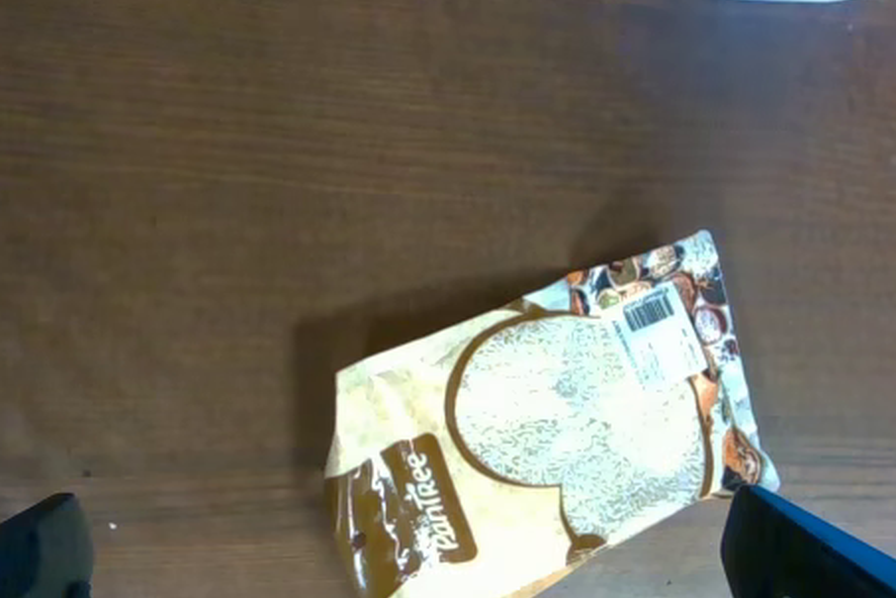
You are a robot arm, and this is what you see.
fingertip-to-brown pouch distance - 245 mm
